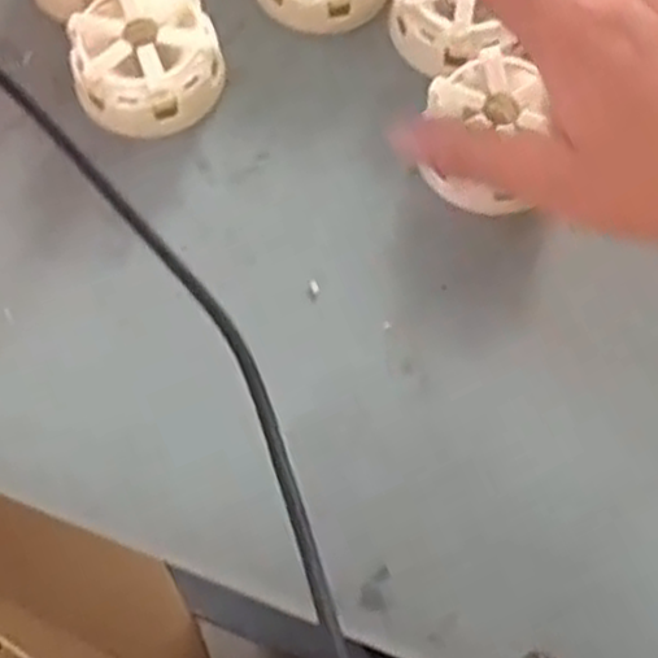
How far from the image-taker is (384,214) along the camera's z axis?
16.53 inches

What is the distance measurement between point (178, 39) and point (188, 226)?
0.274 feet

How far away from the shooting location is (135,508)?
0.386 m

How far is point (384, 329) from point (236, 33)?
0.555 ft

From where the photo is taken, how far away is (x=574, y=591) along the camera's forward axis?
37.9 centimetres

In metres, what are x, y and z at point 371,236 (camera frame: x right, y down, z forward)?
(0.018, -0.039, 0.418)

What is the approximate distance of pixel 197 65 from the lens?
0.435m

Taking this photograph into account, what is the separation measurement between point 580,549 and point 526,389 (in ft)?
0.216

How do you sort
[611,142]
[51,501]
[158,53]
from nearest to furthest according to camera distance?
[611,142] → [51,501] → [158,53]

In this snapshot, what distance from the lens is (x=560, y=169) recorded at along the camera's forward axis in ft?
1.087

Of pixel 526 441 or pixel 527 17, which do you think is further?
pixel 526 441

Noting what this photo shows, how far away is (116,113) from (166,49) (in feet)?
0.117

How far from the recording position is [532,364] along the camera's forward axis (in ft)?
1.305

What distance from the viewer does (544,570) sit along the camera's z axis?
38.2cm

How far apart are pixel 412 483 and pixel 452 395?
39 mm

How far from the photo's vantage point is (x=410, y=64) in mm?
456

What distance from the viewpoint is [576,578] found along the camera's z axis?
380mm

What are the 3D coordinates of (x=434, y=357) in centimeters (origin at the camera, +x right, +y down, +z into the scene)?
(4.3, 1.2, 40.3)

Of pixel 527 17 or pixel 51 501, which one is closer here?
pixel 527 17

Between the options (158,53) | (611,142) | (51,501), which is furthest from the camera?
(158,53)

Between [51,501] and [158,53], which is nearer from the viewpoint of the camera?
[51,501]

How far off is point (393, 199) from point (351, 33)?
9.4cm

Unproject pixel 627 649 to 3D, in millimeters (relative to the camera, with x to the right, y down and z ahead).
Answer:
(114, 122, 372)
